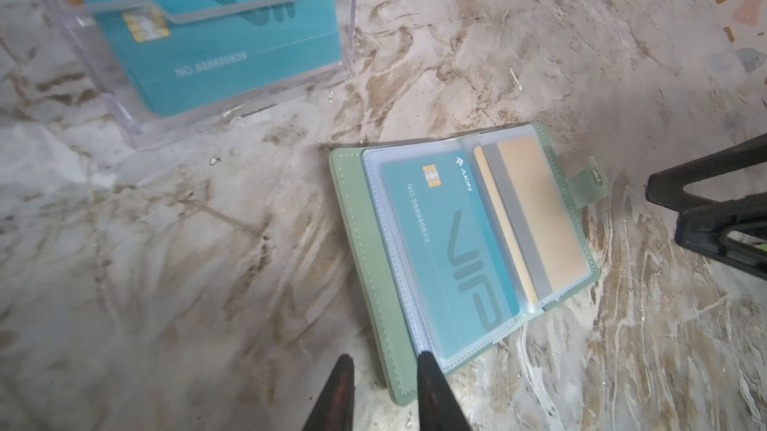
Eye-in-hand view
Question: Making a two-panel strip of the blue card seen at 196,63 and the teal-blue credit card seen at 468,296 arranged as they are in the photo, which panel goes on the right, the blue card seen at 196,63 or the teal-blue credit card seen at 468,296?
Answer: The teal-blue credit card.

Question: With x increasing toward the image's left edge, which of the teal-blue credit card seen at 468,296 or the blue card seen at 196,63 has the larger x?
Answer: The blue card.

